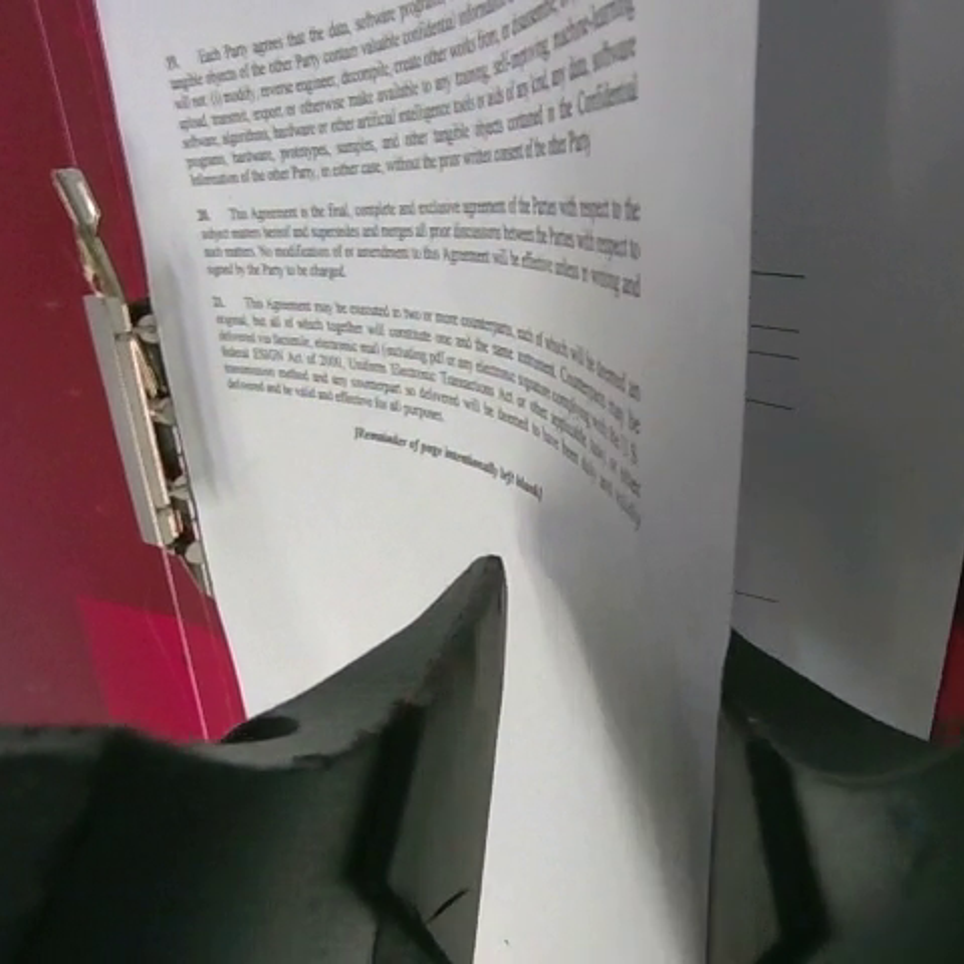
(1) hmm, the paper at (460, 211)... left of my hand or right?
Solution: left
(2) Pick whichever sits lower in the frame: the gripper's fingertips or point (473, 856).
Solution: point (473, 856)
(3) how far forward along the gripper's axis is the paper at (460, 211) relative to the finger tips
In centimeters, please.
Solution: 6.3 cm
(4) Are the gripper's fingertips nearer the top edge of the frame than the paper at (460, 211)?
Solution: no
